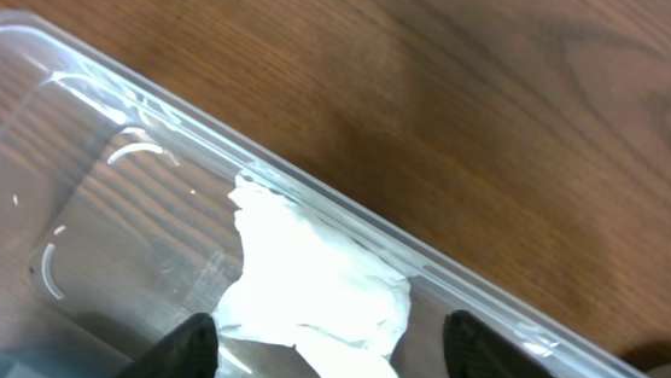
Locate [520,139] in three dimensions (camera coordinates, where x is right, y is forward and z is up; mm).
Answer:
(120, 256, 32)

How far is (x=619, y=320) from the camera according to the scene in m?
0.244

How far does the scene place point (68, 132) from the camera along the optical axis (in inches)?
9.11

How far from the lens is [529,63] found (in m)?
0.263

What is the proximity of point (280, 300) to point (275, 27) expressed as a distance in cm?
17.1

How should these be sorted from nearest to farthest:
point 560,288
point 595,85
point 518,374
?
1. point 518,374
2. point 560,288
3. point 595,85

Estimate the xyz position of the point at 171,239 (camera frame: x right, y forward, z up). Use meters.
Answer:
(-0.096, 0.228, -0.030)

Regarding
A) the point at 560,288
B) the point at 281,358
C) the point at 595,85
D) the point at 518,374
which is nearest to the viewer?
the point at 518,374

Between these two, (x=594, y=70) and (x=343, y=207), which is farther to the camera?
(x=594, y=70)

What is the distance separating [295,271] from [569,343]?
175 millimetres

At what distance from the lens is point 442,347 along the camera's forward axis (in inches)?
9.10

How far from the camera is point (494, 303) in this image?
0.239m

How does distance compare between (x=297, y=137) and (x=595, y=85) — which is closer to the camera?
(x=297, y=137)

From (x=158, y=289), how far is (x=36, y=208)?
85mm

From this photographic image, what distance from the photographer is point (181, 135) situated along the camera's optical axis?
238 millimetres

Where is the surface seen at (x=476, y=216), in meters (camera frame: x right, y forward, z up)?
(0.088, 0.247, -0.018)

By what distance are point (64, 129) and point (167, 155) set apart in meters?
0.063

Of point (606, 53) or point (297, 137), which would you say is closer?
point (297, 137)

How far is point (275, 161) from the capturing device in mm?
241

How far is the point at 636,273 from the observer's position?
249 mm

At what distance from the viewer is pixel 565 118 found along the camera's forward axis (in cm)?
26.0

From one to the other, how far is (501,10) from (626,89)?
0.101 meters

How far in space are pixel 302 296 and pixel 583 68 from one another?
0.784 feet
